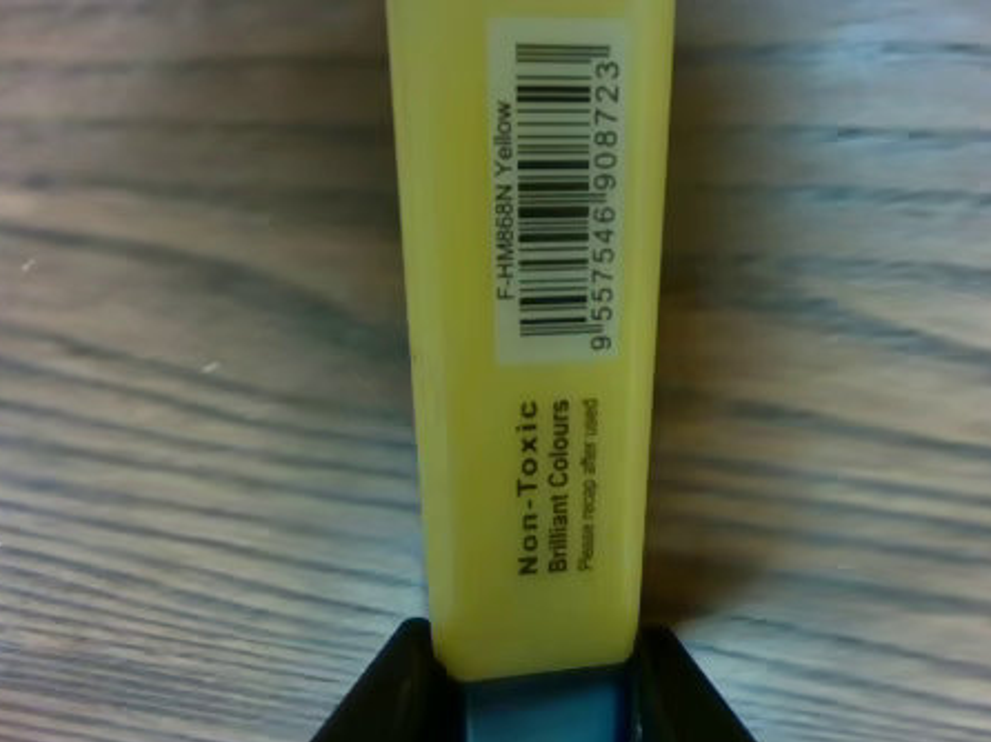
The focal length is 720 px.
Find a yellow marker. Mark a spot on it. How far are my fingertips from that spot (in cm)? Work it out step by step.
Where the fingertips would meet: pixel (545, 661), depth ~ 9.5 cm
Yellow marker: pixel (532, 76), depth ~ 6.2 cm
Forward = object depth - fingertip depth = 6.2 - 9.5 = -3.3 cm
Right of the fingertips ~ -0.1 cm
Down from the fingertips ~ -6.2 cm
Total distance = sqrt(forward**2 + right**2 + down**2) = sqrt((-3.3)**2 + (-0.1)**2 + (-6.2)**2) = 7.0 cm
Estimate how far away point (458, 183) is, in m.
0.064
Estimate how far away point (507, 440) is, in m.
0.071
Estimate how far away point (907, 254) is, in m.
0.078
